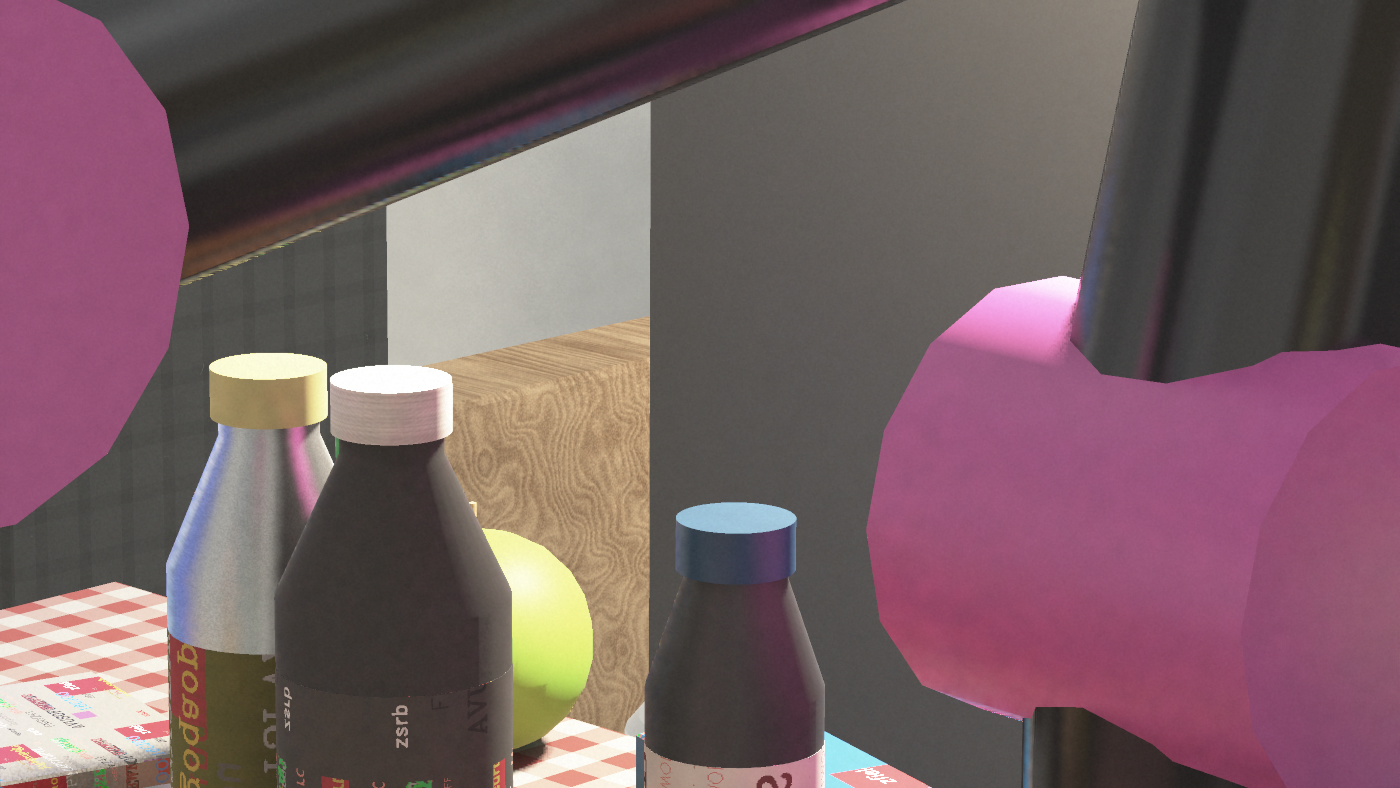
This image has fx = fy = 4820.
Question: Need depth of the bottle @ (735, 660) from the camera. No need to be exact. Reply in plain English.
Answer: The bottle @ (735, 660) sits 119cm from the camera.

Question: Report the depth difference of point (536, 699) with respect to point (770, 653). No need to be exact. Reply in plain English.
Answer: From the camera, point (536, 699) is more distant than point (770, 653) by 27cm.

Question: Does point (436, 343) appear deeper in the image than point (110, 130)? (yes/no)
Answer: yes

